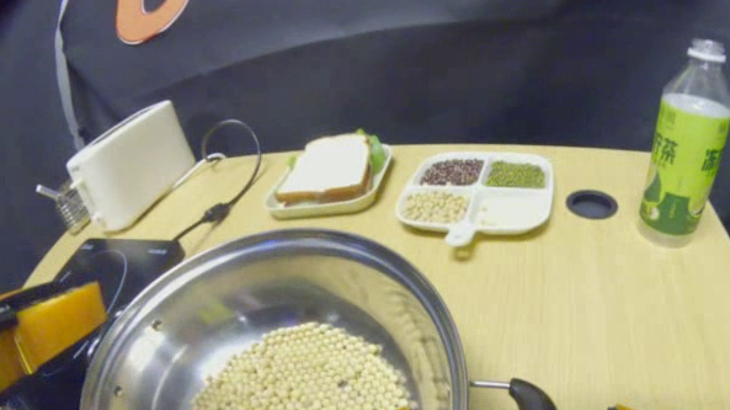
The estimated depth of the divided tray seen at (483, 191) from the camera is 41.0 centimeters.
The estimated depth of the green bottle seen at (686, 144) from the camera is 23.4 centimeters.
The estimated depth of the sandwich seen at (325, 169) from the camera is 49.7 centimeters.
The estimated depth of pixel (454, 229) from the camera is 35.7 centimeters.
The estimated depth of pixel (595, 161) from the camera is 45.8 centimeters.
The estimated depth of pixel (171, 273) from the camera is 31.1 centimeters.
